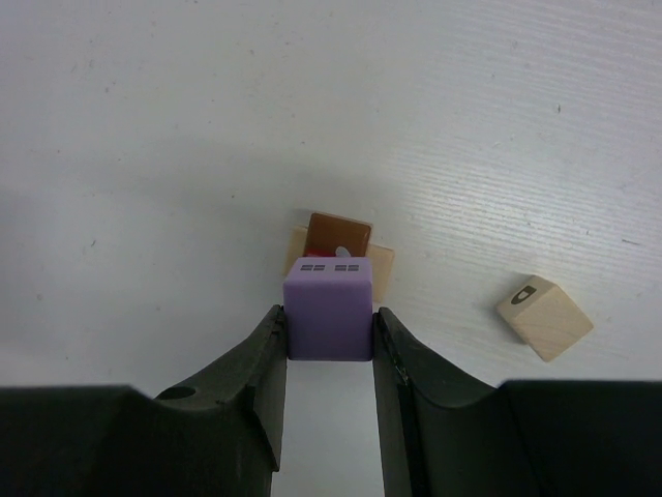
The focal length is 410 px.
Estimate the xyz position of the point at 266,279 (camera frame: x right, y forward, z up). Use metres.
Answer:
(-0.042, 0.247, -0.017)

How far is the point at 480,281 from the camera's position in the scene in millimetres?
230

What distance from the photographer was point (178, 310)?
0.840ft

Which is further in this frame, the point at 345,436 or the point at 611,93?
the point at 345,436

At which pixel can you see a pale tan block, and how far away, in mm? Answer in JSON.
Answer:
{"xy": [382, 269], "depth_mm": 225}

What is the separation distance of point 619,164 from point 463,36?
0.108 metres

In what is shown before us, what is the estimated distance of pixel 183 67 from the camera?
0.242 meters

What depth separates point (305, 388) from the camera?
0.821ft

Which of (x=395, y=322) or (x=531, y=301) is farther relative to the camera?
(x=531, y=301)

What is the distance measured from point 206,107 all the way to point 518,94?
0.586ft

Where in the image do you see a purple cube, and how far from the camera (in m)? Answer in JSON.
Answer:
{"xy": [329, 307], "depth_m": 0.135}

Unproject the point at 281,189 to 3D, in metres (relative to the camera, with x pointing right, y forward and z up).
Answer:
(-0.032, 0.241, 0.036)

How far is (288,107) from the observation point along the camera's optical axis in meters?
0.236

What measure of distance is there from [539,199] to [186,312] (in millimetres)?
219

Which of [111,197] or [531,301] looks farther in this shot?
[111,197]

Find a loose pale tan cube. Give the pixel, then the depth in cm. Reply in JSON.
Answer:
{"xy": [543, 316], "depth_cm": 20.1}

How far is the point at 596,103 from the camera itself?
215mm

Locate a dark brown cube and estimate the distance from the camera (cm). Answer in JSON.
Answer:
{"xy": [340, 233], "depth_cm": 19.6}

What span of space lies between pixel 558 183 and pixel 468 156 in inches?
2.00

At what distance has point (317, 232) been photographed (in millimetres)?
197

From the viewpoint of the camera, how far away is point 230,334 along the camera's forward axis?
25.3 cm
